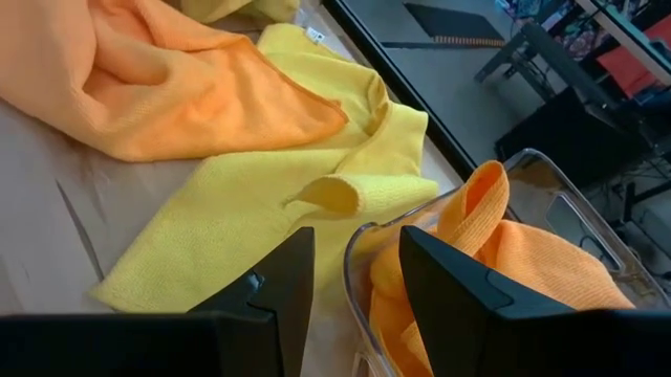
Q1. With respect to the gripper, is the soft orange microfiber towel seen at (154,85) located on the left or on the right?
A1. left

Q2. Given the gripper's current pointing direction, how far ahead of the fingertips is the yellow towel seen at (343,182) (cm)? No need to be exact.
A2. 7

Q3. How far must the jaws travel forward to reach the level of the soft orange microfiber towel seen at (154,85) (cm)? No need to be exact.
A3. 14

